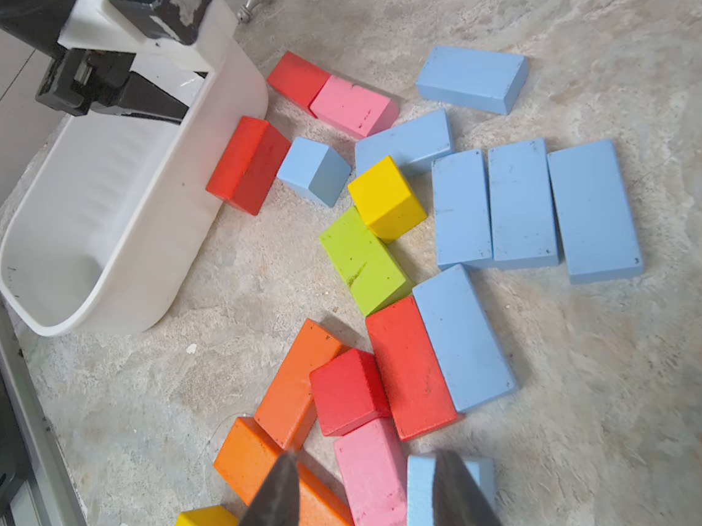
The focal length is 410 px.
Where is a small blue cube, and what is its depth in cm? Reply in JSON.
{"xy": [315, 171], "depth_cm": 26.1}
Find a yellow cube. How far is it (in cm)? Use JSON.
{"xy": [389, 207], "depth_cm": 22.7}
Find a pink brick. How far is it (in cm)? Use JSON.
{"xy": [360, 112], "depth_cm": 28.1}
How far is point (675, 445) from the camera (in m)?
0.162
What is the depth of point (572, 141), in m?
0.224
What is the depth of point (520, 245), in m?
0.203
